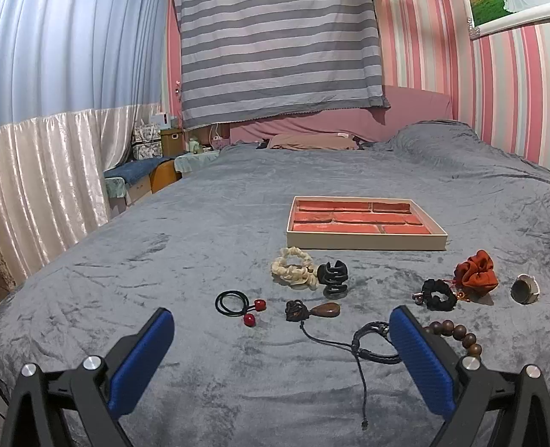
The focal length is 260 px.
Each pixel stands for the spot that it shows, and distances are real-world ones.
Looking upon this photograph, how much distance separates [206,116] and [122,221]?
1704 millimetres

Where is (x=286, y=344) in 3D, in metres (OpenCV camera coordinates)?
(0.013, 0.141, 0.283)

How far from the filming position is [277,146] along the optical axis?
1813mm

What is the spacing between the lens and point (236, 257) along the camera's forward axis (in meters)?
0.48

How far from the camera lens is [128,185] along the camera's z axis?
1675 millimetres

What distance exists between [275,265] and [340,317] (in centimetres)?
13.8

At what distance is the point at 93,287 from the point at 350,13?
2.41 m

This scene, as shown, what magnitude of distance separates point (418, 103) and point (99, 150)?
252.5 cm

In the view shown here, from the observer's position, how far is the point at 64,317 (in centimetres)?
30.4

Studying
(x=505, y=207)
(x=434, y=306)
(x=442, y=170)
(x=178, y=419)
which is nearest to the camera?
(x=178, y=419)

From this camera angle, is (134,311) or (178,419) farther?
(134,311)

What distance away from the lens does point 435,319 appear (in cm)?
29.7

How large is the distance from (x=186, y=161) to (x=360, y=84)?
1580 mm

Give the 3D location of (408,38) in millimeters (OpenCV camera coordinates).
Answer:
(1199, -1692, 1709)

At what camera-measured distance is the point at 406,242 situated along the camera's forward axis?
1.515 ft

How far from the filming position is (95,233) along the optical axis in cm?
61.6

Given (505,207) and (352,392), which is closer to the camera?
(352,392)

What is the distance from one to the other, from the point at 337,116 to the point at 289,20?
0.94 metres

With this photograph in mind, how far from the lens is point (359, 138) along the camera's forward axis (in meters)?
2.02

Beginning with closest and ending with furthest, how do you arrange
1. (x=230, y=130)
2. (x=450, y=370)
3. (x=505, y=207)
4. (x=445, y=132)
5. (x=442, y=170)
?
(x=450, y=370)
(x=505, y=207)
(x=442, y=170)
(x=445, y=132)
(x=230, y=130)

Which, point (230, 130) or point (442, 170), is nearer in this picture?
point (442, 170)

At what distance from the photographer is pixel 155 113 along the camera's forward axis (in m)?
2.28

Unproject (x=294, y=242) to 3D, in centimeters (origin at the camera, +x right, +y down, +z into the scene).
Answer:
(3.7, 3.7, 49.8)
